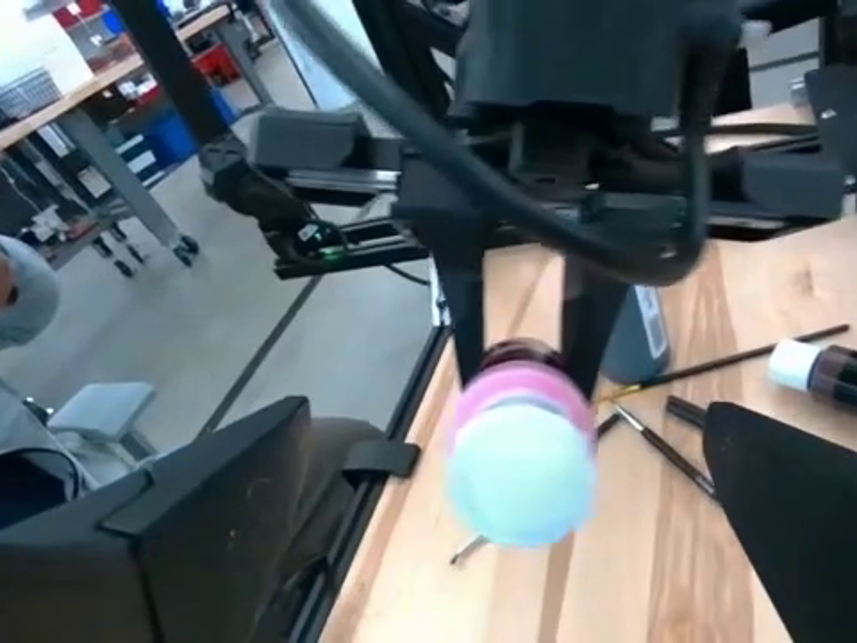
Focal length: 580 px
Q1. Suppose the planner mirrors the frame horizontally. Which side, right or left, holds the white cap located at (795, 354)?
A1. Left

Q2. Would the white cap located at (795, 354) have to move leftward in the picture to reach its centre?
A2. Yes

